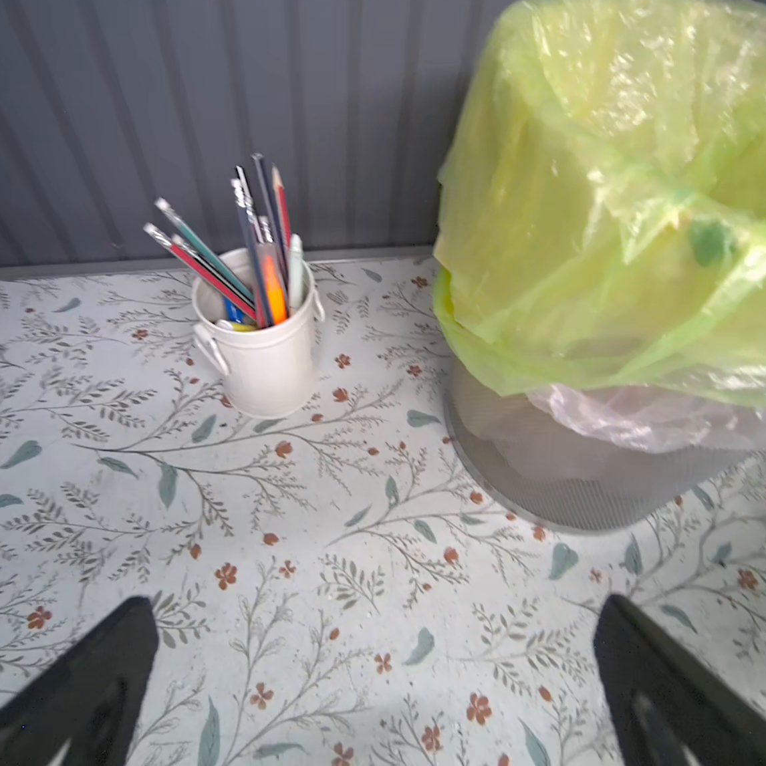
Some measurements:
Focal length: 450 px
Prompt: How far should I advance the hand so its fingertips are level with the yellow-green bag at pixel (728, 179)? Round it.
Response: I'd say 11 in.

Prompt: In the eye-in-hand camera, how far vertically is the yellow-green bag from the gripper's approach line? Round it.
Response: 2 in up.

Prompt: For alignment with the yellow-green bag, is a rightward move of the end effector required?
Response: yes

